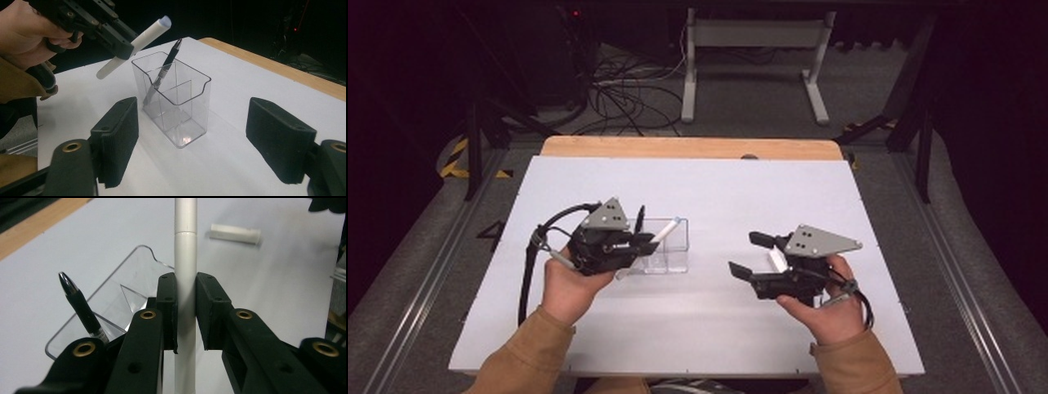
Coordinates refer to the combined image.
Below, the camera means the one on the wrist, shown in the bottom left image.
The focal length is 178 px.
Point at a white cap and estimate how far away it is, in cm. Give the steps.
Pixel: (236, 234)
Endpoints: (211, 231), (259, 237)
Size in the image = sqrt((259 - 211)^2 + (237 - 231)^2) = 48 px
True size: about 8.7 cm
Depth = focal length * true size / size in the image = 178 * 8.7 / 48 = 32.3 cm
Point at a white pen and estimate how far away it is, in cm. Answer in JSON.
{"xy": [185, 250], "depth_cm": 8.8}
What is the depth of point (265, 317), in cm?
25.6
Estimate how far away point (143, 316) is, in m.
0.071
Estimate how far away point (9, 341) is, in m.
0.234
